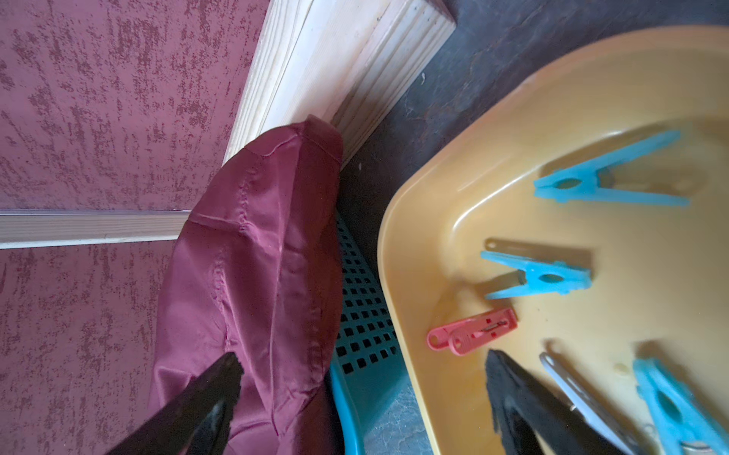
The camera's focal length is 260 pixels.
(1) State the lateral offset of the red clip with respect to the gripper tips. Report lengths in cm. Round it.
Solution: Right by 6 cm.
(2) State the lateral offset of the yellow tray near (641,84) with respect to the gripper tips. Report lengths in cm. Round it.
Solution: Right by 11 cm.
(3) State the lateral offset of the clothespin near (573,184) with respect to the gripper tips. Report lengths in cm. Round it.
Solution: Right by 11 cm.
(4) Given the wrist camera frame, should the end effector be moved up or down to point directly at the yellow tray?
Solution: Up.
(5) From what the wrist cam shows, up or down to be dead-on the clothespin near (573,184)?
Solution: Up.
